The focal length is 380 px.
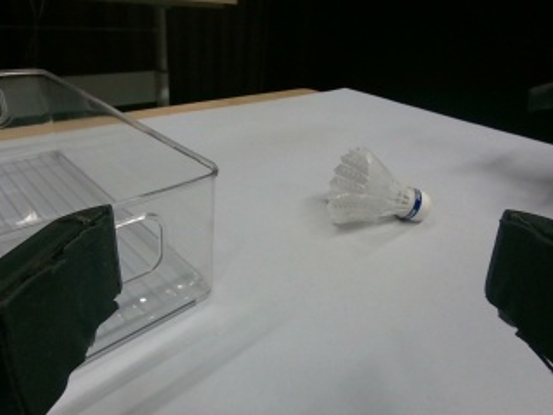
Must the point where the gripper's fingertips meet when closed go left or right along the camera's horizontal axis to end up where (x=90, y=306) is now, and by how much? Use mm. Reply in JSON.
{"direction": "left", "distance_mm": 45}

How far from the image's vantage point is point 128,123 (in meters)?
0.23

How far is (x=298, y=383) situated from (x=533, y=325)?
0.12 meters

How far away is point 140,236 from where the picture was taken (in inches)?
6.17

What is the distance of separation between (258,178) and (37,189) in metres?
0.18

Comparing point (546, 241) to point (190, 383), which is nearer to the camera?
point (546, 241)

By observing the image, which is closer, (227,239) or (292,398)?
(292,398)

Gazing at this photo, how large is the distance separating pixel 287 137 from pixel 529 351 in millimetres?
334

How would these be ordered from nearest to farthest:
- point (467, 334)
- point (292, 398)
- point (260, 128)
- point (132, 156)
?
point (292, 398)
point (467, 334)
point (132, 156)
point (260, 128)

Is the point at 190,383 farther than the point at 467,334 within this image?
No

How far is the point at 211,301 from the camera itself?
0.692 ft

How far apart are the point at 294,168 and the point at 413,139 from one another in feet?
0.73

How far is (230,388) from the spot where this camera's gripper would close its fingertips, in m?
0.09

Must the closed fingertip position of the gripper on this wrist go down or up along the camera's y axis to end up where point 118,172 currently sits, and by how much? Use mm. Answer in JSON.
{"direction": "up", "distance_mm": 33}

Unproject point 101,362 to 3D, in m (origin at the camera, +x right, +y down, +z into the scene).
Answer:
(-0.080, 0.071, 0.169)

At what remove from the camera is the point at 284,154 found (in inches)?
16.42

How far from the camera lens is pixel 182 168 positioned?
0.20 meters

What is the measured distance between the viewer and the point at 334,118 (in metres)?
0.57

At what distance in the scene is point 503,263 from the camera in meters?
0.08

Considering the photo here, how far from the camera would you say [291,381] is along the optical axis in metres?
0.17

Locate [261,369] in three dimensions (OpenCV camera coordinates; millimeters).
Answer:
(-7, 77, 177)

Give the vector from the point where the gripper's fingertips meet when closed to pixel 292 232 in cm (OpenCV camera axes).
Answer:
(0.5, 1.1, 16.9)

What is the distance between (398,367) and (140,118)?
42.0 cm

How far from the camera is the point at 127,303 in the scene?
0.558ft

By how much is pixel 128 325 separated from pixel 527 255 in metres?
0.17

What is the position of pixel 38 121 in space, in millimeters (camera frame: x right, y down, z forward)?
(-219, -79, 337)

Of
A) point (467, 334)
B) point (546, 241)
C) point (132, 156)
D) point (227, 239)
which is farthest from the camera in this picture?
point (227, 239)
